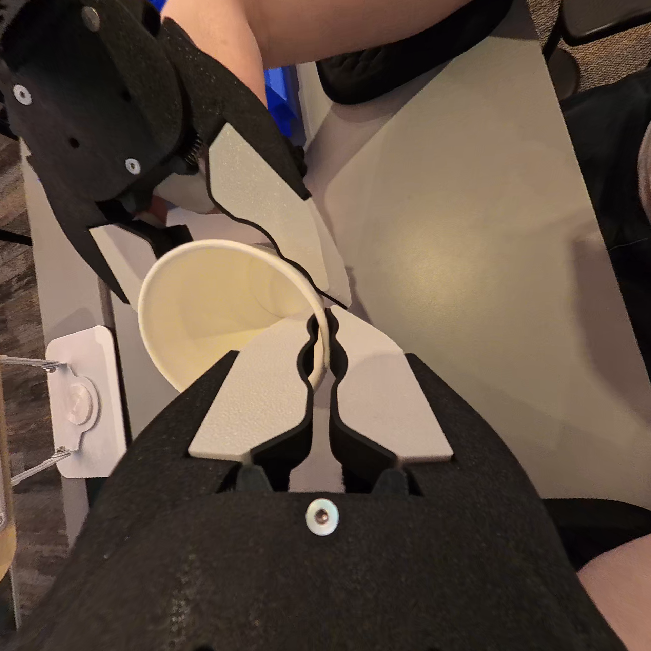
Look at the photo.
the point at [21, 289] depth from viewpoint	176.1 cm
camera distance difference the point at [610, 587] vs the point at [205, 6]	6.9 cm
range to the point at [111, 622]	3.8 cm
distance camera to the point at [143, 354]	39.2 cm
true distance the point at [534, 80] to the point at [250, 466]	36.5 cm
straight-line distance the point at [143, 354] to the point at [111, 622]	42.3 cm
